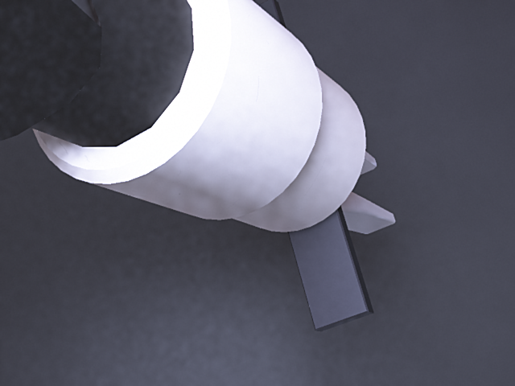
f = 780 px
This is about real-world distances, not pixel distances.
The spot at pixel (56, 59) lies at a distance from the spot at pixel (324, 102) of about 11.9cm.
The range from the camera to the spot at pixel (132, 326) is 48.1cm.
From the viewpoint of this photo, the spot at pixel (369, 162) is 35.6cm away.
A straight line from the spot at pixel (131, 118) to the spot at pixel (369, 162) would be 18.9cm long.
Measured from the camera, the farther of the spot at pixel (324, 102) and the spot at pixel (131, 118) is the spot at pixel (324, 102).
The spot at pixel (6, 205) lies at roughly 49.9cm from the camera.
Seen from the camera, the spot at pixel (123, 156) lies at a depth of 19.5cm.
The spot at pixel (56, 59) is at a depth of 14.3cm.
